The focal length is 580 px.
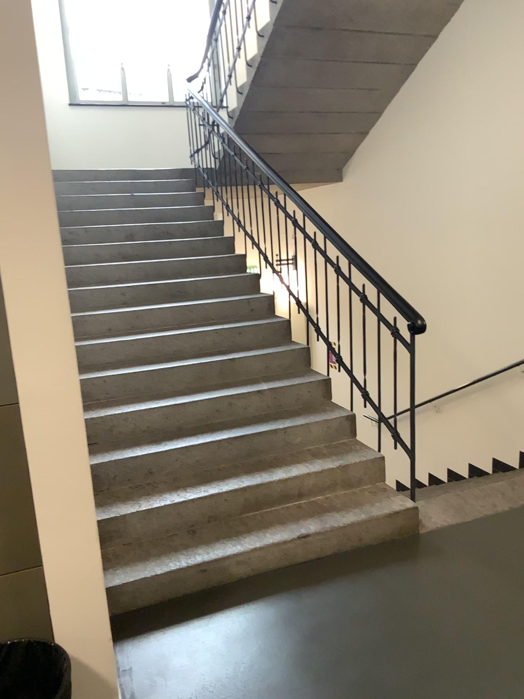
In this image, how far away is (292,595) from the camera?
96.7 inches

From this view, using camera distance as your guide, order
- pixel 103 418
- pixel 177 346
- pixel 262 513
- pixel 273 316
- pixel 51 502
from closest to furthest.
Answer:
pixel 51 502 < pixel 262 513 < pixel 103 418 < pixel 177 346 < pixel 273 316

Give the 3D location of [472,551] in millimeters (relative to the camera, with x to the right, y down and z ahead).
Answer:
(990, 982, 2717)

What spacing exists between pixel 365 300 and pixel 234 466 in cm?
120

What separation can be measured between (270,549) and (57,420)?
1.38 metres

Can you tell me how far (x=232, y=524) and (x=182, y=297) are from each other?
2.02 meters

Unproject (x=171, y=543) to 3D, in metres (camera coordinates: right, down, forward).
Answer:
(-0.41, 0.92, 2.65)

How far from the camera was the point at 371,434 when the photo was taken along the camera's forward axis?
342 centimetres

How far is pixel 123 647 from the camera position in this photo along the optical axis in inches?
86.7

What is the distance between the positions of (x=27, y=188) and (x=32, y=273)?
8.7 inches

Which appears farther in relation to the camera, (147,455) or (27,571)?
(147,455)

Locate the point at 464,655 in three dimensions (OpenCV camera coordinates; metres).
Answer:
(0.73, 1.12, 2.07)

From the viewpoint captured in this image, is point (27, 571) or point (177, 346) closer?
point (27, 571)

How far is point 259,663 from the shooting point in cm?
208

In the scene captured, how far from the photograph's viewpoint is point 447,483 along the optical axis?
11.0 feet

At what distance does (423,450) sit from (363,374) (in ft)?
2.12

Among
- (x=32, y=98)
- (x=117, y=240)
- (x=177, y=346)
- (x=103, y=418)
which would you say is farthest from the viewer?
(x=117, y=240)

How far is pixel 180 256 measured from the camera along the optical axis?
4812 mm

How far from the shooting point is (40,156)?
1.51m

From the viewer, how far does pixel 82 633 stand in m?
1.74

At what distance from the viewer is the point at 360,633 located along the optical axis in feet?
7.23

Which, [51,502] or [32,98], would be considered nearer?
[32,98]

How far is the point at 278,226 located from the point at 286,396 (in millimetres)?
1513
